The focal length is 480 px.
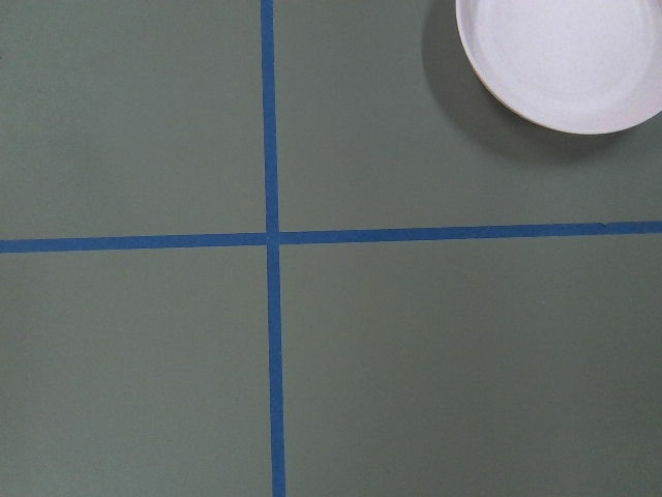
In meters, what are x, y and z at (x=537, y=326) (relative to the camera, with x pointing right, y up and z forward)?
(0.164, -0.060, 0.381)

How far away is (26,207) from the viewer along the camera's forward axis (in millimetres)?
375

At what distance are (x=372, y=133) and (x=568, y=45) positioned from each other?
0.177 meters

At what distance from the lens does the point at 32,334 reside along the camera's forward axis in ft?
1.208

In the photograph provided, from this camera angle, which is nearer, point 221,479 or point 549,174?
point 221,479

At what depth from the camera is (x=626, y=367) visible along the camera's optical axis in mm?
381

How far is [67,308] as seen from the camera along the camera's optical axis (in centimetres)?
37.1

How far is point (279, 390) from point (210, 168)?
183mm

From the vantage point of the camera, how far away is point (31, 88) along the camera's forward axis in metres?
0.383

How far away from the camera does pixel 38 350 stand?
14.47 inches

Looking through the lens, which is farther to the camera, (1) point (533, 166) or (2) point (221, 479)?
(1) point (533, 166)

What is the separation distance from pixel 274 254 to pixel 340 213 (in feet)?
0.202

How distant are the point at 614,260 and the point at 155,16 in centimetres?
42.2

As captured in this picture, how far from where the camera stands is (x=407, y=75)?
0.392 m

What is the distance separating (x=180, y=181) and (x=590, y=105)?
33.2 centimetres

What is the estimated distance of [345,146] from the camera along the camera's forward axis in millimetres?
387

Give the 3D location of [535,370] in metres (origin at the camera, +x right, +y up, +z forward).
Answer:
(0.161, -0.094, 0.379)

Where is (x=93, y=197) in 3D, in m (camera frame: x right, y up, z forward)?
(-0.187, 0.042, 0.378)

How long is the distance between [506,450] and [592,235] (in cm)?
18.4

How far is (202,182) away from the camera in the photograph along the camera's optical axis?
381 mm
